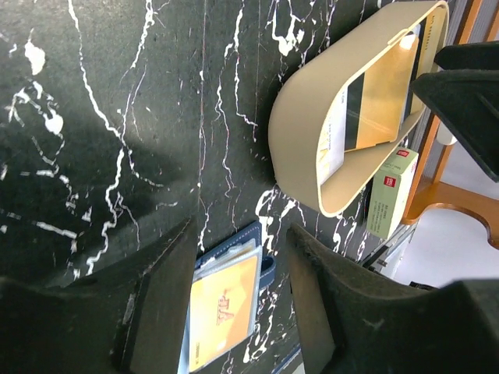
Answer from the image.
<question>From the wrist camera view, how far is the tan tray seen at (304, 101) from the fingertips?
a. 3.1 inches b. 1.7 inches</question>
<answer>a</answer>
